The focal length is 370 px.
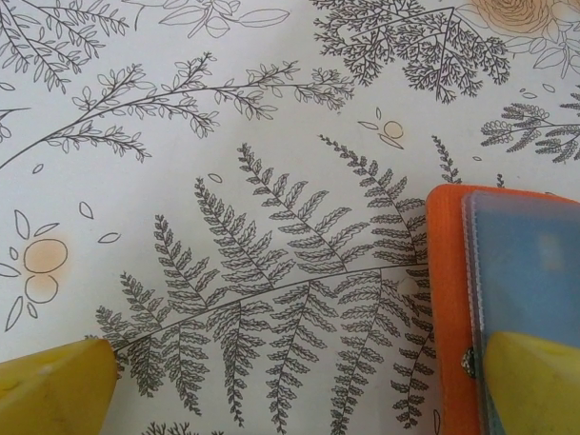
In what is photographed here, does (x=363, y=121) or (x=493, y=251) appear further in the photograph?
(x=363, y=121)

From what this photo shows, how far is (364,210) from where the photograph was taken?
0.129m

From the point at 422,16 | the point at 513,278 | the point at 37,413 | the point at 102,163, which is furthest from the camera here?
the point at 422,16

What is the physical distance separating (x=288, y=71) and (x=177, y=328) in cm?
10.0

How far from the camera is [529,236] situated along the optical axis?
104 millimetres

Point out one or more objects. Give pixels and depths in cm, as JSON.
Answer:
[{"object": "card holder", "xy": [446, 305], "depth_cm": 10.1}]

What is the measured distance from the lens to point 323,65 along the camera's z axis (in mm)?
144

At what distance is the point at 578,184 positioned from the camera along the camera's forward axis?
141 mm

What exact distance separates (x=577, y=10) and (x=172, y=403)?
0.226 m

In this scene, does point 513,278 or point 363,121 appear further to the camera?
point 363,121

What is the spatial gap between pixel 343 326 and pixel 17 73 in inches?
5.63

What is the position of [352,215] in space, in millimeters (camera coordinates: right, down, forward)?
(22, -1, 129)

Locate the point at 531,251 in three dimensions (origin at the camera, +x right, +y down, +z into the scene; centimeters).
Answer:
(6.8, 1.0, 10.3)

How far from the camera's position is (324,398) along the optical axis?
4.42 inches

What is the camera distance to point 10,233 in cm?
11.6

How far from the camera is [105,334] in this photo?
11.1 cm

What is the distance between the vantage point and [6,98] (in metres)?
0.128
